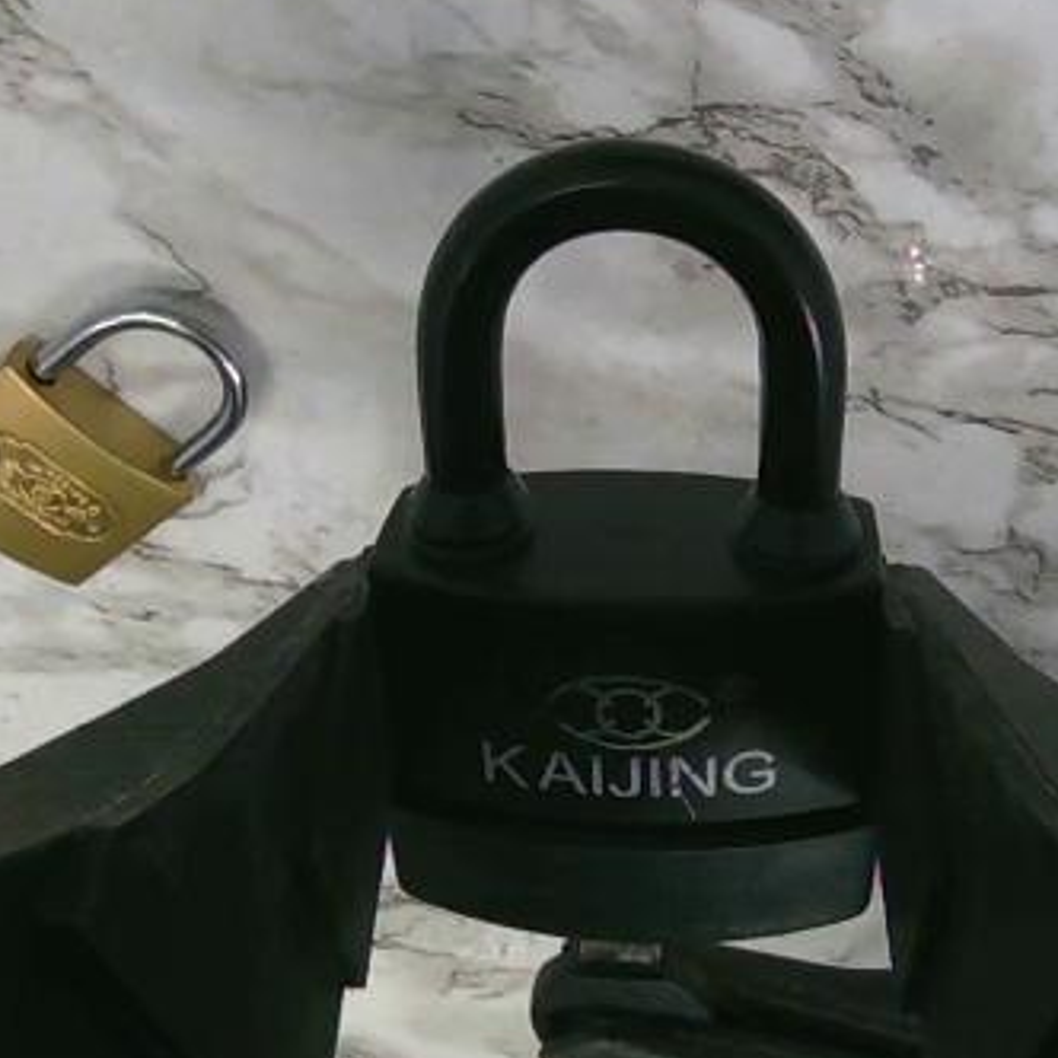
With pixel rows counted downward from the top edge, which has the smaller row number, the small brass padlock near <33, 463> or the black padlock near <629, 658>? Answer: the small brass padlock
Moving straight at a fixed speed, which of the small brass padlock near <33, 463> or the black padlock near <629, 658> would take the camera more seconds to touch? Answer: the small brass padlock
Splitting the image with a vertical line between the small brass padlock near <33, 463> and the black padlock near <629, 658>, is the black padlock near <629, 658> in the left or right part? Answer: right
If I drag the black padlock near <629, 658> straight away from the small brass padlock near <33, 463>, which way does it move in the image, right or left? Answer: right
